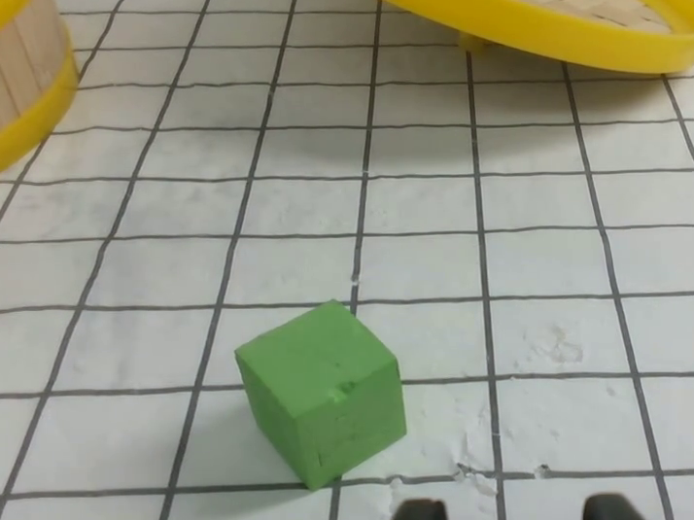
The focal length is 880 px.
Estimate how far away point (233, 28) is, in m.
0.443
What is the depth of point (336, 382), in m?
0.226
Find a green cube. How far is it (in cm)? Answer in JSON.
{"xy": [324, 391], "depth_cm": 22.4}
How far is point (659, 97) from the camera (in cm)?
39.0
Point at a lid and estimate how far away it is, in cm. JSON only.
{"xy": [537, 9], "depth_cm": 30.9}
